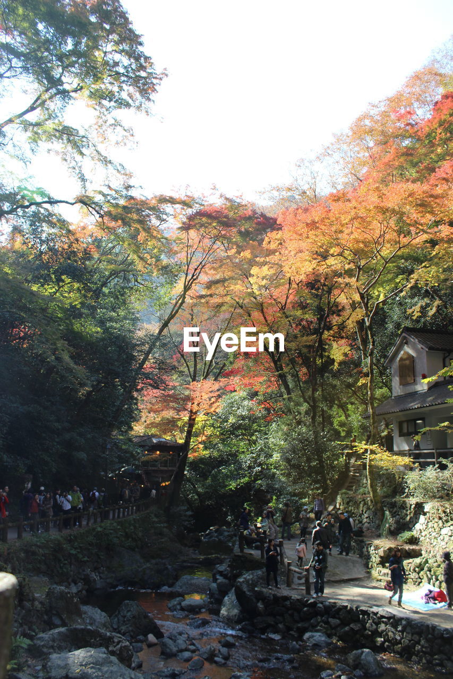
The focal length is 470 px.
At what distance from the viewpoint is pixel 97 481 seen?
914 inches

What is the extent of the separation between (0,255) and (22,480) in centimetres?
823

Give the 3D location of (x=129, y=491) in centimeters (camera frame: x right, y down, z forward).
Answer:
(-503, 792, 2459)

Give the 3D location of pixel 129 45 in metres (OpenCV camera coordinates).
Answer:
(-3.05, -9.28, 14.89)

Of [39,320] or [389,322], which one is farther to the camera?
[389,322]

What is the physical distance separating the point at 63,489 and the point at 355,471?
1372 centimetres

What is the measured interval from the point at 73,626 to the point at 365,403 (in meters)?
20.1

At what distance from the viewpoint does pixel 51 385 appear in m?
19.1

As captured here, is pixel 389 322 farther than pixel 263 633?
Yes

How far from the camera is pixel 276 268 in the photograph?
930 inches

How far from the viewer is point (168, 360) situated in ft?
86.8

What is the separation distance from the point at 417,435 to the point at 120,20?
18.6 meters

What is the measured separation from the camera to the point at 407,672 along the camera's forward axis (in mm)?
9836

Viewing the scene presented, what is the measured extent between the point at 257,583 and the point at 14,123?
15.8m

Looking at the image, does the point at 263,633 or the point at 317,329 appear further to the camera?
the point at 317,329

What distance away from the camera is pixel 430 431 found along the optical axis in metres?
20.6

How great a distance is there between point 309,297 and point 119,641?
63.4ft

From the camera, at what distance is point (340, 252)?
701 inches

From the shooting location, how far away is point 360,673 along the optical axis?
381 inches

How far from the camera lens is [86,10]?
1340cm

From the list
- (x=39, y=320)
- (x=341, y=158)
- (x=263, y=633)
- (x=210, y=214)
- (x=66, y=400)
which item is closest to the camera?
(x=263, y=633)

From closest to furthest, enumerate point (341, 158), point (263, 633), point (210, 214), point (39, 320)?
point (263, 633), point (39, 320), point (210, 214), point (341, 158)

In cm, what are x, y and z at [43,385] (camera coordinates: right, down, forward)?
(-727, 183, 1880)
